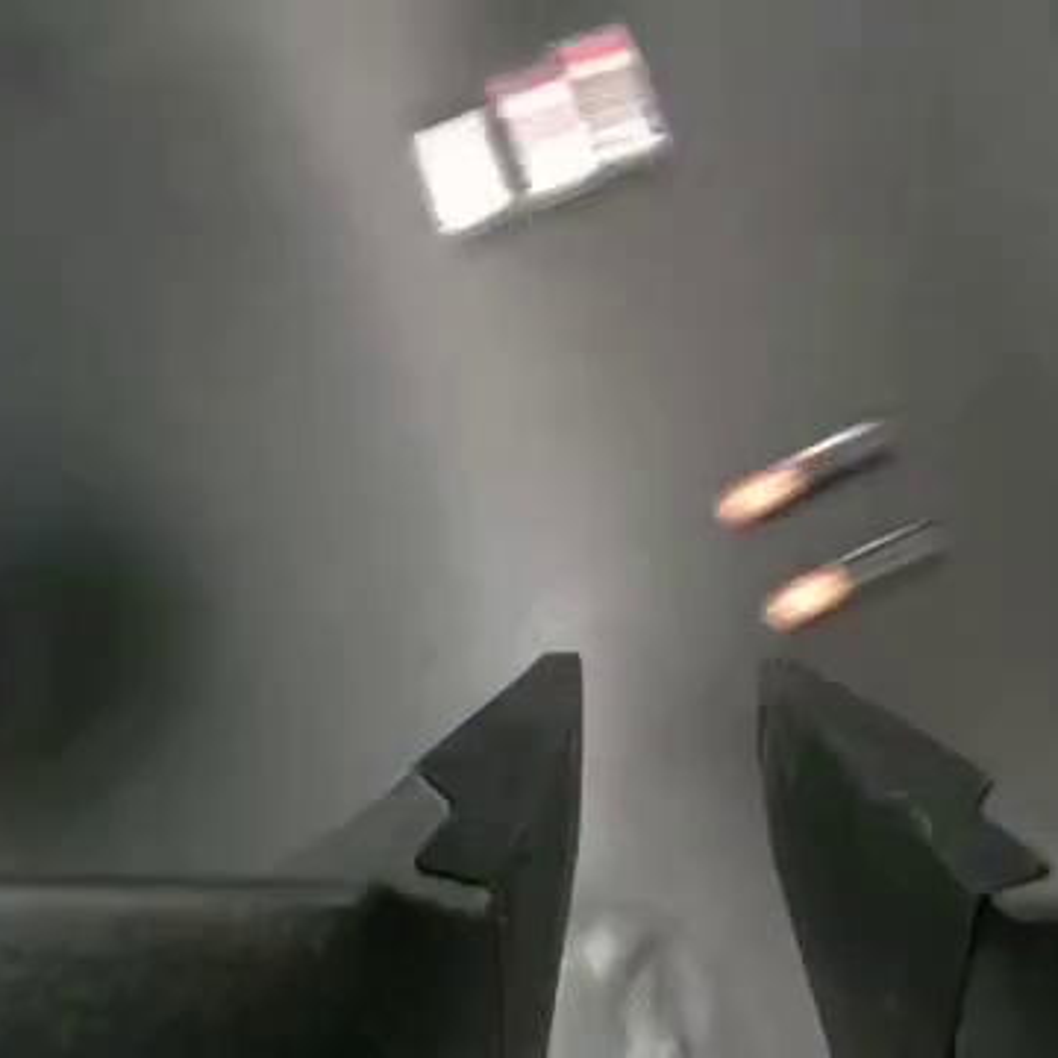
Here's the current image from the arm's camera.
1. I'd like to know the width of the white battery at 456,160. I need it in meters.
Roughly 0.024 m.
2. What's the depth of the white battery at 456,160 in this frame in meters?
Roughly 0.279 m.
